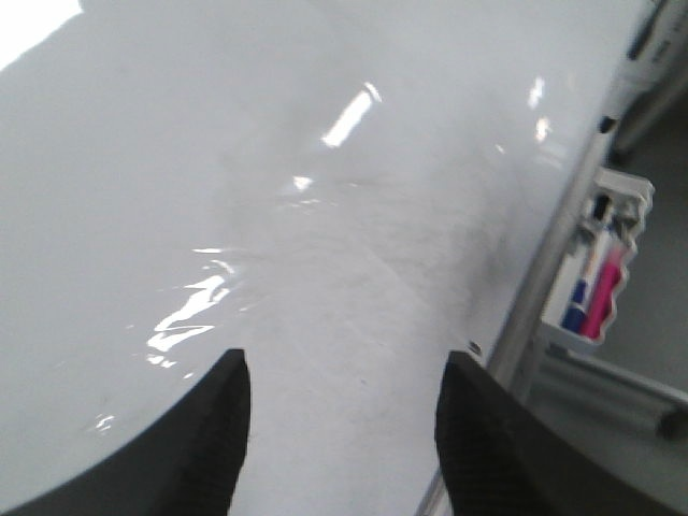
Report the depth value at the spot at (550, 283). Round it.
36cm
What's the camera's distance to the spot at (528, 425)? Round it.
8cm
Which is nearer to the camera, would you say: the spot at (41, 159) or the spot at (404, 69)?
the spot at (41, 159)
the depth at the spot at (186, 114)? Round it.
26cm
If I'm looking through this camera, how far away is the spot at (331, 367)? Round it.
27cm
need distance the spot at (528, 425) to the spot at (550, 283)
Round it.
30cm
